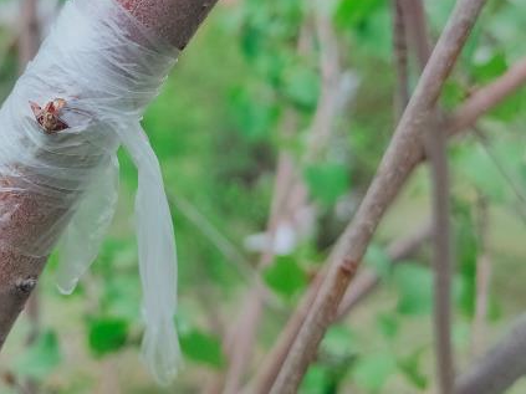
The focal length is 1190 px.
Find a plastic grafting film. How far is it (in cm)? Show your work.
Pixel: (86, 153)
Opposite edges: (64, 8), (161, 380)
Span in pixels = sqrt((161 - 64)**2 + (380 - 8)**2) = 384 px
Actual span ~ 12.7 cm
Depth = focal length * actual span / span in pixels = 1190 * 12.7 / 384 = 39.4 cm
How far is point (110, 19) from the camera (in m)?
0.38
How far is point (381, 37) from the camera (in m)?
0.67
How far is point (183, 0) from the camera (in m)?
0.37
